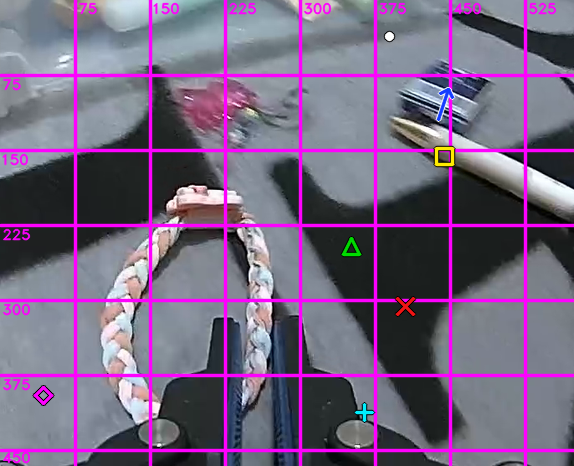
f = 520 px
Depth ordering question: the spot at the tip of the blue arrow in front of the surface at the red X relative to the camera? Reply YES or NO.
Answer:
NO.
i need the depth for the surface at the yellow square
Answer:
18.4 cm.
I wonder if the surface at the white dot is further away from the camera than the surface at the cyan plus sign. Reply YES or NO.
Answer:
YES.
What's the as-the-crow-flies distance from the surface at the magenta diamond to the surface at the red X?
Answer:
10.4 cm.
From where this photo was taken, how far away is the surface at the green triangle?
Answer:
15.8 cm.
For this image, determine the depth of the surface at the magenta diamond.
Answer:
11.8 cm.
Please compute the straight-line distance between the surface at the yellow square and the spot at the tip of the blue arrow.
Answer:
3.2 cm.
